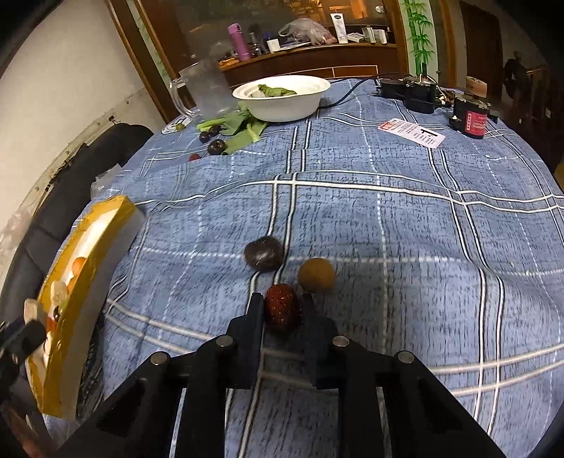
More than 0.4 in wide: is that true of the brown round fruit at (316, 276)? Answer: yes
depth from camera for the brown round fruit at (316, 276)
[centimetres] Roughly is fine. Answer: roughly 13 cm
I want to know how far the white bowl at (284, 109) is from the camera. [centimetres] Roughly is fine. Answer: roughly 26 cm
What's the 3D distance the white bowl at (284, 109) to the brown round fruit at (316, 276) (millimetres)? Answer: roughly 243 mm
